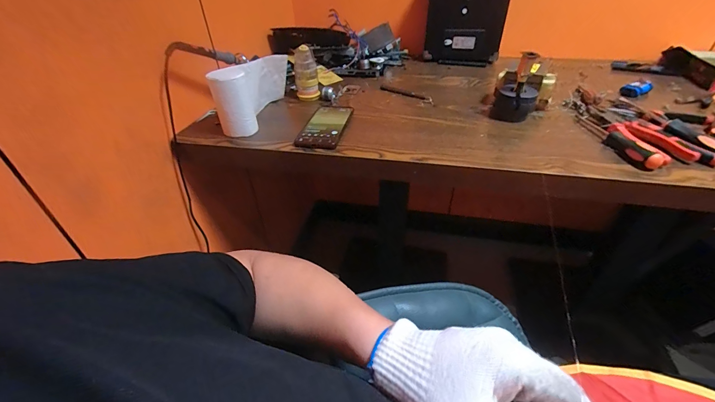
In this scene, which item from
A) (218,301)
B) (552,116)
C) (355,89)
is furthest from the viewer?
(355,89)

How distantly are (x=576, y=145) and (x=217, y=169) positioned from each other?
655 mm

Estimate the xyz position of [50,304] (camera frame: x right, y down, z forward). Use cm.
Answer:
(-17.7, 5.9, 18.2)

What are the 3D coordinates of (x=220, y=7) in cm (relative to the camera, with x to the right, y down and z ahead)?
(-29.3, -41.4, 67.6)

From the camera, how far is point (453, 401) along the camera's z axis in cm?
22.2

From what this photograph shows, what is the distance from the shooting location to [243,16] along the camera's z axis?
0.751 metres

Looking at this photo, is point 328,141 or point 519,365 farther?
point 328,141

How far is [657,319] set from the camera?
2.997 feet

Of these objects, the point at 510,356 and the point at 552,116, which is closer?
the point at 510,356

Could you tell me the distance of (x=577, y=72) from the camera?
30.79 inches

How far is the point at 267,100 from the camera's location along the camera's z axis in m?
0.695

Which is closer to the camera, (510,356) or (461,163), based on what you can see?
(510,356)

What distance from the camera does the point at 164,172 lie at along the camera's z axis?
620 millimetres

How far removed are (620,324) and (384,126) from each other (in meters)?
0.968

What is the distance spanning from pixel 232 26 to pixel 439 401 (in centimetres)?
89.0

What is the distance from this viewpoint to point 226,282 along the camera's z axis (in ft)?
1.088

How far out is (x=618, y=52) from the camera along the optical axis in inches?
37.17

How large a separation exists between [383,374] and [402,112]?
19.88 inches

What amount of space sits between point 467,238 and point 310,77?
3.233ft

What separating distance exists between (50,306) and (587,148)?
65.4 centimetres

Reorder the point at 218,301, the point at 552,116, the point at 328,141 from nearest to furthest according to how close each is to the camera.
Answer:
1. the point at 218,301
2. the point at 328,141
3. the point at 552,116

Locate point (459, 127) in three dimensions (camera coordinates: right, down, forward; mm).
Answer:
(185, -133, 575)

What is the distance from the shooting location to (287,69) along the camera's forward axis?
0.662 metres
